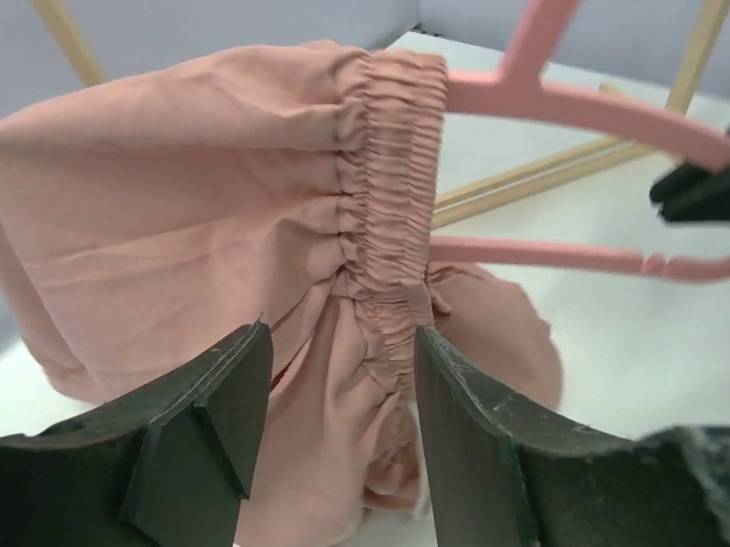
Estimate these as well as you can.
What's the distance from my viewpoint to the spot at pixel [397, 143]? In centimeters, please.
18.1
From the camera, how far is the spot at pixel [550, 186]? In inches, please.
25.3
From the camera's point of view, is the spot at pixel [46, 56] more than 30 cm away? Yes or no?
Yes
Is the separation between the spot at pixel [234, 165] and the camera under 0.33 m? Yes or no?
Yes
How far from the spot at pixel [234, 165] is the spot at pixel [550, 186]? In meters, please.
0.539
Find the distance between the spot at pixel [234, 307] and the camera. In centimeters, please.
20.6
